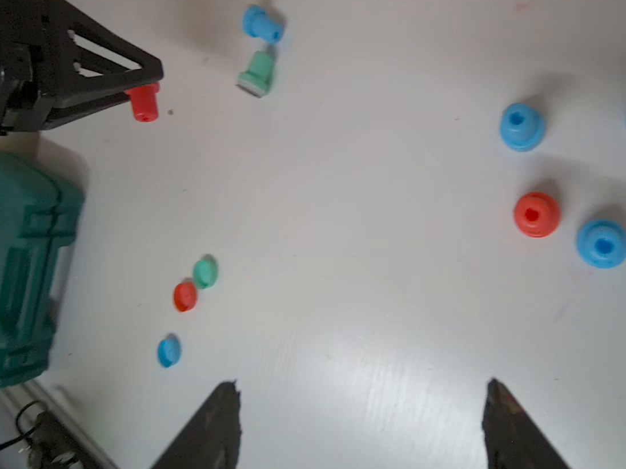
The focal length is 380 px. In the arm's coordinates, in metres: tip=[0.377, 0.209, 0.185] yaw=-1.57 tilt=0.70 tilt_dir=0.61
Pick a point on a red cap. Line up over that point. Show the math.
Red cap: pixel (536, 215)
Going straight down, the gripper lands at: (480, 298)
Error right in the picture ≈ 0.036 m
Error up in the picture ≈ 0.049 m
Picture right, in the arm's axes = (cos(yaw), sin(yaw)) = (cos(-1.57), sin(-1.57)) = (0.001, -1.000)
Picture up, in the arm's axes = (-sin(yaw), cos(yaw)) = (1.000, 0.001)
Move = error right × picture right + error up × picture up = 0.036 × (0.001, -1.000) + 0.049 × (1.000, 0.001) = (0.049, -0.036) m
New position = tip + move = (0.377, 0.209) + (0.049, -0.036) = (0.426, 0.173) m
Distance to move = √(0.049² + (-0.036)²) = 0.061 m
Lined up before the move (within 0.02 m)? 0.061 ≥ 0.02, so no
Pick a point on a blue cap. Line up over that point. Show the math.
Blue cap: pixel (601, 239)
Going straight down, the gripper lands at: (480, 298)
Error right in the picture ≈ 0.068 m
Error up in the picture ≈ 0.037 m
Picture right, in the arm's axes = (cos(yaw), sin(yaw)) = (cos(-1.57), sin(-1.57)) = (0.001, -1.000)
Picture up, in the arm's axes = (-sin(yaw), cos(yaw)) = (1.000, 0.001)
Move = error right × picture right + error up × picture up = 0.068 × (0.001, -1.000) + 0.037 × (1.000, 0.001) = (0.037, -0.068) m
New position = tip + move = (0.377, 0.209) + (0.037, -0.068) = (0.414, 0.141) m
Distance to move = √(0.037² + (-0.068)²) = 0.077 m
Lined up before the move (within 0.02 m)? 0.077 ≥ 0.02, so no
